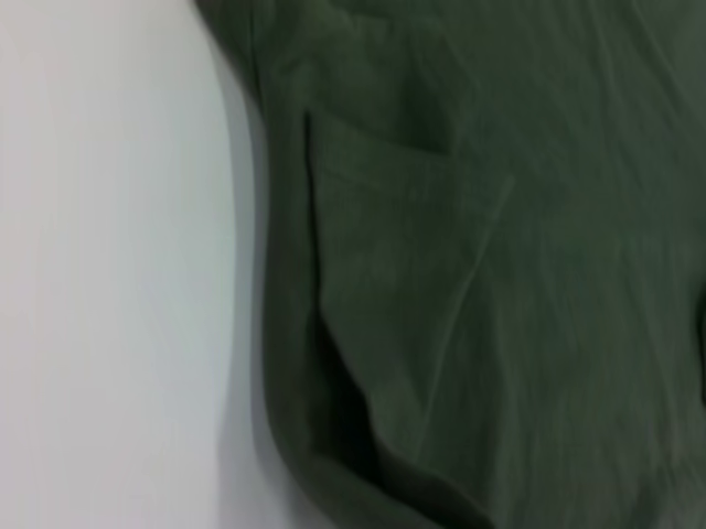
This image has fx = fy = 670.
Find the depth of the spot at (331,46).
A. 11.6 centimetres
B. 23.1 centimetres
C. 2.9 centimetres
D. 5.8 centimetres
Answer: B
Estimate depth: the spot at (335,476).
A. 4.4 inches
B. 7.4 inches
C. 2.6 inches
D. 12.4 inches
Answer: B
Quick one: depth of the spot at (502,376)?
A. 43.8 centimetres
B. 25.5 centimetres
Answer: B
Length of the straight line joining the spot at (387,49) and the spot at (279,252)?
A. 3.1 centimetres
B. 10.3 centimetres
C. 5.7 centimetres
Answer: B
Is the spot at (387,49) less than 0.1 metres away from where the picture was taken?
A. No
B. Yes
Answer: A
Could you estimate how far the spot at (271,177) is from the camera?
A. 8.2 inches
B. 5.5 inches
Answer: A
